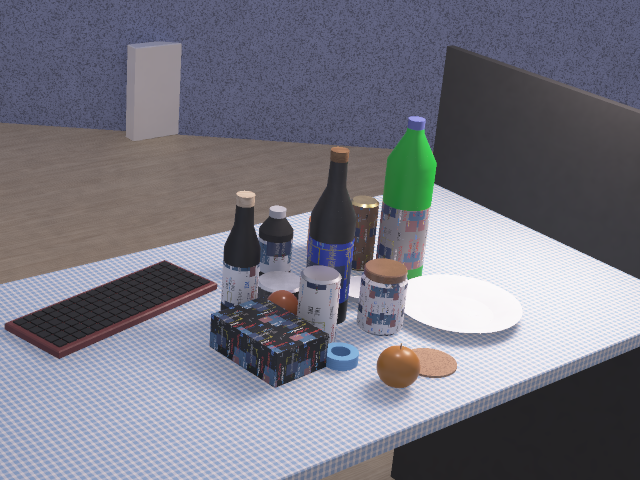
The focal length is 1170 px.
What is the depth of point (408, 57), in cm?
515.7
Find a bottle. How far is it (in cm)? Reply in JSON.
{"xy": [275, 242], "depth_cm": 208.5}
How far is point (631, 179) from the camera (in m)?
2.233
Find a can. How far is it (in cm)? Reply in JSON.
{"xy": [364, 230], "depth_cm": 215.4}
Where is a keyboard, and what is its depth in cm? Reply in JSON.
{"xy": [109, 308], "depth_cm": 193.5}
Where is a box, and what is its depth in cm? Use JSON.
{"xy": [268, 341], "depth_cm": 178.9}
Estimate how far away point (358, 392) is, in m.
1.791
